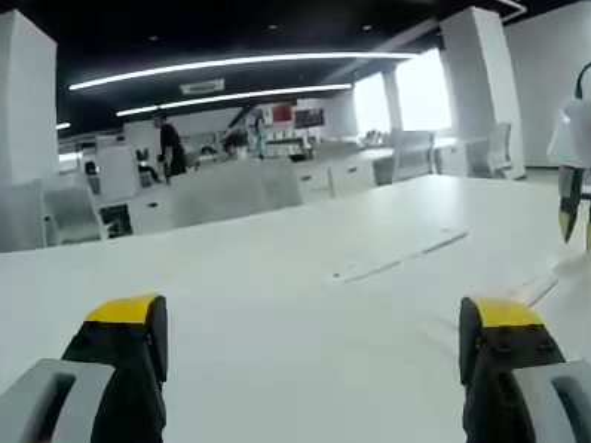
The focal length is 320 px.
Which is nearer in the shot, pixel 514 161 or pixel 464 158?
pixel 464 158

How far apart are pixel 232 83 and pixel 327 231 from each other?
4.587m

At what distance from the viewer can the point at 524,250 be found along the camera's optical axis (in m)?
0.404

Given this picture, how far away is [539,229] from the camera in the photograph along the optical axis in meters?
0.455

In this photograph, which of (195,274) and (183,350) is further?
(195,274)

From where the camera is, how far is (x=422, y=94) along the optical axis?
456.3 centimetres

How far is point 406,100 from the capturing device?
470.7 cm

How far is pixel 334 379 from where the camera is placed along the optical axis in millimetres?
263

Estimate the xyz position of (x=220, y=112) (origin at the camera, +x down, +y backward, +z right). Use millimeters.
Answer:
(-1668, -4613, -1188)

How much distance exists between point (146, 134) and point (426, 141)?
13.833 feet

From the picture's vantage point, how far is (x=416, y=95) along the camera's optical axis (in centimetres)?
462.3

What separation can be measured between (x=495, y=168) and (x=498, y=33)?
197.7cm

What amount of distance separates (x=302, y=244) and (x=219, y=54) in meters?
4.261

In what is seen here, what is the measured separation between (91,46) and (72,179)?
214.9 cm

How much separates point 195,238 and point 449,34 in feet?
14.075

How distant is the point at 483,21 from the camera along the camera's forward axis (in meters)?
2.865

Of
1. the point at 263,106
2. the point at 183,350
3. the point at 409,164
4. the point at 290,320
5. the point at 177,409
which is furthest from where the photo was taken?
the point at 263,106

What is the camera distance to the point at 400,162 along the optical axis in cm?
260.3

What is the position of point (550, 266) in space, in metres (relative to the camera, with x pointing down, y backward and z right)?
(0.082, -0.332, 0.350)

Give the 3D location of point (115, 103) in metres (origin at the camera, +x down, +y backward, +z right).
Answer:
(-1.839, -4.395, -3.070)

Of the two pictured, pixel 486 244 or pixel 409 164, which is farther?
pixel 409 164

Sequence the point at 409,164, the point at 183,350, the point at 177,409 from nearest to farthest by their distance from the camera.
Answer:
the point at 177,409 → the point at 183,350 → the point at 409,164

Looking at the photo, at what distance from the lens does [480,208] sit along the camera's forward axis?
66.8 centimetres
